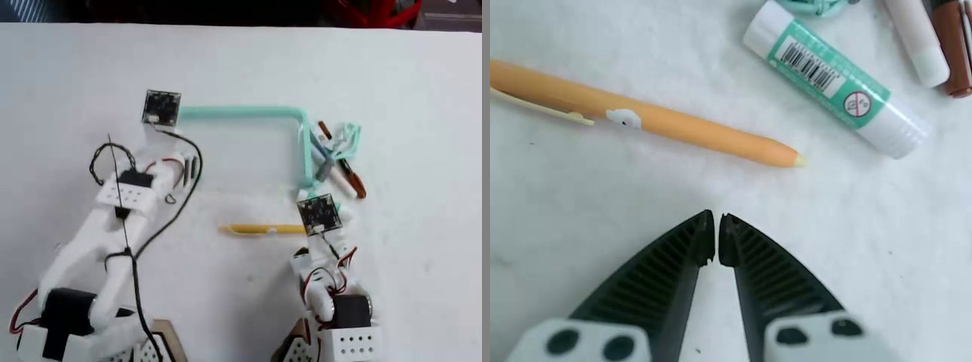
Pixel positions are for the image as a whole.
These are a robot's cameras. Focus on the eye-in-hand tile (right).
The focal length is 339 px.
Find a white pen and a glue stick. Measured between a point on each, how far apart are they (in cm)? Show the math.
White pen: at (915, 38), depth: about 15.5 cm
Glue stick: at (836, 79), depth: about 14.4 cm
Difference in the image plane: about 4.5 cm
Depth difference = 15.5 - 14.4 = 1.1 cm
Straight-line distance = sqrt(difference in the image plane^2 + depth difference^2) = sqrt(4.5^2 + 1.1^2) = 4.6 cm
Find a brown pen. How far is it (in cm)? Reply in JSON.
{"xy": [951, 53], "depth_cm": 15.5}
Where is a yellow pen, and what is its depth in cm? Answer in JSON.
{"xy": [641, 116], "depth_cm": 13.2}
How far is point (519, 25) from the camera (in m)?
0.141
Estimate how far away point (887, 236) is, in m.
0.161
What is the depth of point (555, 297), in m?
0.137
